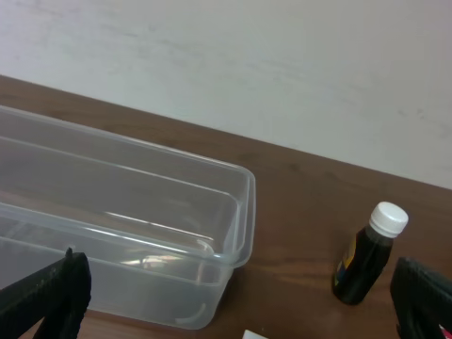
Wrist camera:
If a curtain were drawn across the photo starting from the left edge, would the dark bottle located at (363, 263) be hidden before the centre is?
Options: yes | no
no
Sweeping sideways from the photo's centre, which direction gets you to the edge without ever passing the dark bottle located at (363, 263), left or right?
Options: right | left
left
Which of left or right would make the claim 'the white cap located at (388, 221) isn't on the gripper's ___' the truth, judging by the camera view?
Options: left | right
left
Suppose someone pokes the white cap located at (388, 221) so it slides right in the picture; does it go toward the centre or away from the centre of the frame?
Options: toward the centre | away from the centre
away from the centre
